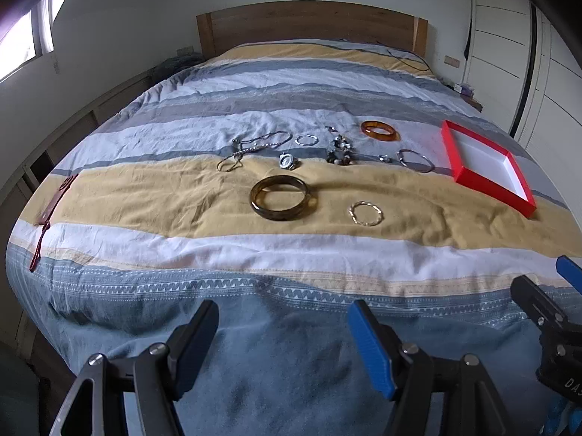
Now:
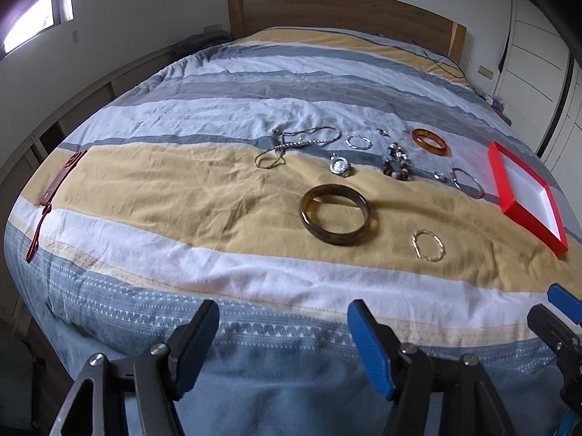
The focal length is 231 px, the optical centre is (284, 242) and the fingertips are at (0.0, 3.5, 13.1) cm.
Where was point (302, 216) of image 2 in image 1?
[251, 203]
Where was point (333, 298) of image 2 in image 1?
[274, 259]
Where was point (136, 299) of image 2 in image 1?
[123, 277]
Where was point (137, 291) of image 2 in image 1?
[124, 272]
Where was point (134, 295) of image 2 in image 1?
[122, 275]
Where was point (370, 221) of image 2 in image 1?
[308, 199]
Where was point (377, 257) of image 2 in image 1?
[314, 226]
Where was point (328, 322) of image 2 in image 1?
[265, 277]
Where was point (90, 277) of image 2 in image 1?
[87, 268]
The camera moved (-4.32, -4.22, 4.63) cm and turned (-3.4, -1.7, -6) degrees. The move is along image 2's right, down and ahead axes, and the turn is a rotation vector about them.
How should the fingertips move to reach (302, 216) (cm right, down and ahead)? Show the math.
Same point in image 1: (251, 203)
Lens distortion: small
Corrected for the turn = (251, 203) rotated by (3.4, 1.7, 6) degrees = (263, 186)
Shift in x = 263 - 302 = -39 px
Pixels from centre = 263 - 284 = -21 px
Depth = (focal length * move right - pixels from centre * move ahead) / shift = (231 * (-4.32) - (-21) * 4.63) / (-39) = (-997.92 - (-97.23)) / (-39) = -900.69 / (-39) = 23.1 cm
Right of the camera = (x - centre x) * depth / focal length = (302 - 284) * 23.1 / 231 = 1.8 cm
Down from the camera = (y - centre y) * depth / focal length = (216 - 242) * 23.1 / 231 = -2.6 cm
From the fingertips = (right, down, depth) - fingertips = (1.8, -2.6, 23.1) - (0.0, 3.5, 13.1) = (1.8, -6.1, 10.0) cm
Between the fingers? no
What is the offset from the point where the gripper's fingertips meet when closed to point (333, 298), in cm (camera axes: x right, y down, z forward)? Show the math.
Same point in image 1: (274, 259)
Lens distortion: small
Corrected for the turn = (274, 259) rotated by (3.4, 1.7, 6) degrees = (280, 245)
Shift in x = 280 - 333 = -53 px
Pixels from centre = 280 - 284 = -4 px
Depth = (focal length * move right - pixels from centre * move ahead) / shift = (231 * (-4.32) - (-4) * 4.63) / (-53) = (-997.92 - (-18.52)) / (-53) = -979.4 / (-53) = 18.5 cm
Right of the camera ≈ 4.1 cm
Down from the camera ≈ 4.7 cm
From the fingertips = (right, down, depth) - fingertips = (4.1, 4.7, 18.5) - (0.0, 3.5, 13.1) = (4.1, 1.2, 5.4) cm
Between the fingers? no
